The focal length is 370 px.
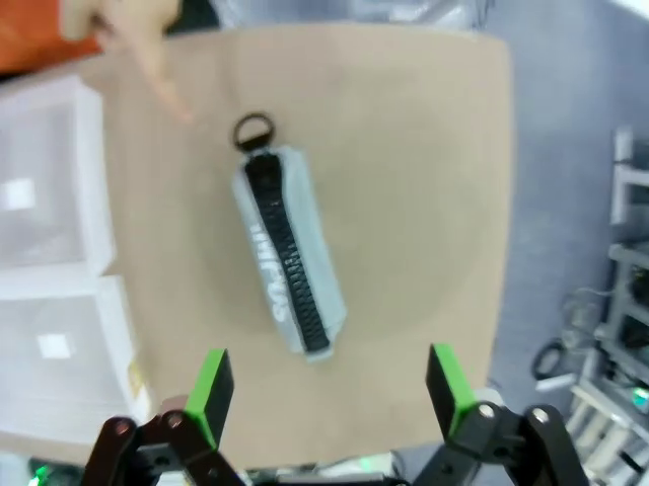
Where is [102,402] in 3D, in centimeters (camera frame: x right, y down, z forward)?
(-32.0, 21.7, 42.2)

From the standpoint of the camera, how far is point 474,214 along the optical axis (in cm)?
43.3

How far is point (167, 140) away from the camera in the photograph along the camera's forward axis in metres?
0.359

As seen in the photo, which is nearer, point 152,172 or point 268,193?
point 268,193

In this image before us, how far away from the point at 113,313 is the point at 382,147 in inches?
13.86

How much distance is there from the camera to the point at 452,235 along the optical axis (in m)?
0.437

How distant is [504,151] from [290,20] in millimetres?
1029

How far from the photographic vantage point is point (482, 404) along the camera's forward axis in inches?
3.52

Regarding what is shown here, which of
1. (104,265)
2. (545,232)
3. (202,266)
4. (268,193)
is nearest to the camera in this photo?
(268,193)

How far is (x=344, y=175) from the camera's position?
0.398 meters

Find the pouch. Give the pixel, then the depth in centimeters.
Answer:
(284, 247), 31.2 centimeters

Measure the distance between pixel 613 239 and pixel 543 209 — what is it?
591mm

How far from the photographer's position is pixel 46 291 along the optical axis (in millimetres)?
305

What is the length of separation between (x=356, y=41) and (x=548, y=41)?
1456mm

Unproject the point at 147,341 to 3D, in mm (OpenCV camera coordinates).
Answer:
(-226, 115, 413)

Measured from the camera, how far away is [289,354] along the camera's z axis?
44.6 cm

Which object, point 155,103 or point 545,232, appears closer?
point 155,103

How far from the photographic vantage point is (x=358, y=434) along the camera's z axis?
49.9 centimetres
